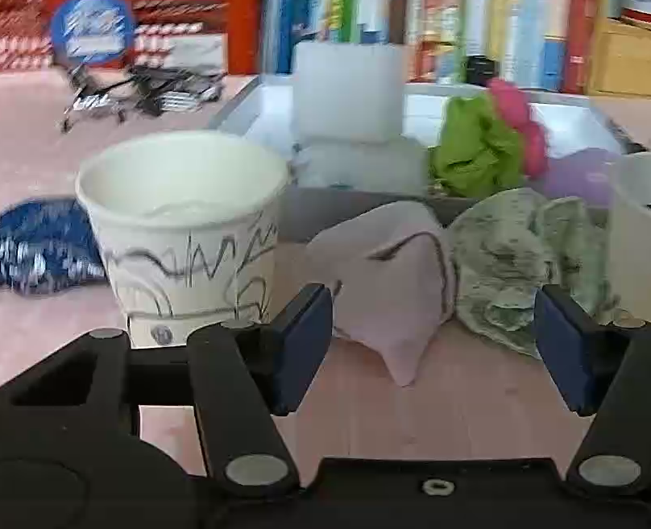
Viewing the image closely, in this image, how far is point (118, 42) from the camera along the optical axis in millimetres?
595

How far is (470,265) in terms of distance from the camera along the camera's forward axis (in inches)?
10.84

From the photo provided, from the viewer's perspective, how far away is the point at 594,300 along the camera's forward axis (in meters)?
0.232

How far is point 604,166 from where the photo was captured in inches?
13.48

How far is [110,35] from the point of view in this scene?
23.25 inches

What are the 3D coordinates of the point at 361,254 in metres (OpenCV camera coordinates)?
(0.015, -0.004, 0.248)

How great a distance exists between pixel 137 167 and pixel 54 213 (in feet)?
0.322

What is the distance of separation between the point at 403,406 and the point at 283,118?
0.334 metres

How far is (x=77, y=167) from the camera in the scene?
16.47 inches

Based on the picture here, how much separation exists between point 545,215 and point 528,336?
0.178ft

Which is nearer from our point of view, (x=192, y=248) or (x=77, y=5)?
(x=192, y=248)

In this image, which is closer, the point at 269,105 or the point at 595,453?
the point at 595,453

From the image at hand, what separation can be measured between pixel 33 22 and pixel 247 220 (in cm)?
56.4

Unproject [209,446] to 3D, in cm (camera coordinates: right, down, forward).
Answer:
(-1.5, 2.3, 7.2)

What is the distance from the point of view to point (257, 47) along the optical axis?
0.598 m

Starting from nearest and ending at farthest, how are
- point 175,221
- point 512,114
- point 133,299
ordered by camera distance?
point 175,221 → point 133,299 → point 512,114

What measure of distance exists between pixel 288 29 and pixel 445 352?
0.453 metres

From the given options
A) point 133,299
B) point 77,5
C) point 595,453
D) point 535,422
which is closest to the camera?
point 595,453

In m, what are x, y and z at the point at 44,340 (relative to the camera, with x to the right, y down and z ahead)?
(-0.131, 0.040, 0.259)

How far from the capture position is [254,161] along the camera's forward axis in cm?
22.4

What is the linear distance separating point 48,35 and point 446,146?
496mm

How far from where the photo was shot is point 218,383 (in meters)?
0.087

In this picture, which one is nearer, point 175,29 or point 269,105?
point 269,105
